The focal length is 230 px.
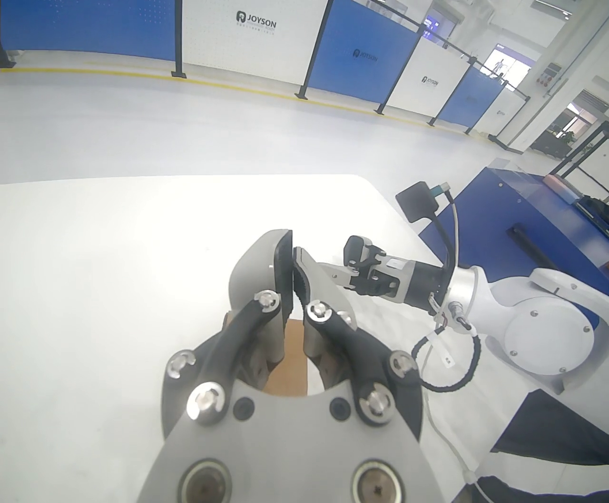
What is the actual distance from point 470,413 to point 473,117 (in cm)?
602.9

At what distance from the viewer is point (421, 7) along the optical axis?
2916mm

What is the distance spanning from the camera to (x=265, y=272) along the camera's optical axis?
0.340ft

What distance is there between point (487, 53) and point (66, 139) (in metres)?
6.375

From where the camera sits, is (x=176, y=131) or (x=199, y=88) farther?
(x=199, y=88)

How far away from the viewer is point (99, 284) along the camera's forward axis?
26.8 cm

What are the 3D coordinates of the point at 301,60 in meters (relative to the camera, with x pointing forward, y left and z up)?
(2.591, -0.063, 2.235)

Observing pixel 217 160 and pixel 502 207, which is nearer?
pixel 502 207

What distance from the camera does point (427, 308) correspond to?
26.7 cm

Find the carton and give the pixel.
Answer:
[291, 362]

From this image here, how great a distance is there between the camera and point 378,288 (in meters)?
0.263

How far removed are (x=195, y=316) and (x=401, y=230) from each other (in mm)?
481

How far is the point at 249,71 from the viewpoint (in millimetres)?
2517

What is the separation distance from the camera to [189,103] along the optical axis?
206.7 centimetres

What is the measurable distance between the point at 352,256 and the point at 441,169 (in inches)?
133.20

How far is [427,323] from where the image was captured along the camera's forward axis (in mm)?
387

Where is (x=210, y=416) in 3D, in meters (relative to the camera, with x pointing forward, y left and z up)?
(0.054, 0.021, -0.041)

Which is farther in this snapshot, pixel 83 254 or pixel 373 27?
pixel 373 27
